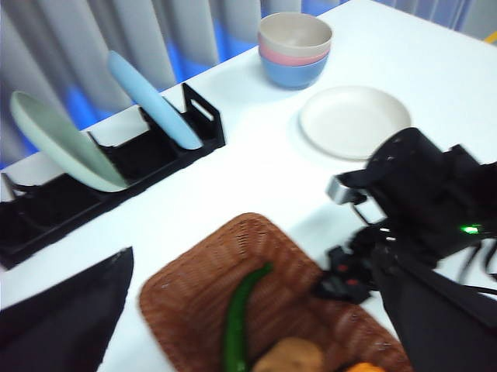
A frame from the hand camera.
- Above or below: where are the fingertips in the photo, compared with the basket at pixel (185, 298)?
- above
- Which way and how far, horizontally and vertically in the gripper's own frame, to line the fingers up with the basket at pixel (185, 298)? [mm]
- 90 millimeters left / 226 millimeters down
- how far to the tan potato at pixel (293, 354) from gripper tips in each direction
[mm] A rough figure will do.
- 40 millimeters right / 212 millimeters down / 160 millimeters forward
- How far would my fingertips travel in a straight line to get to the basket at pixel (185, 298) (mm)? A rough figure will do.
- around 359 millimeters
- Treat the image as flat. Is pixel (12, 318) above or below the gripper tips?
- below
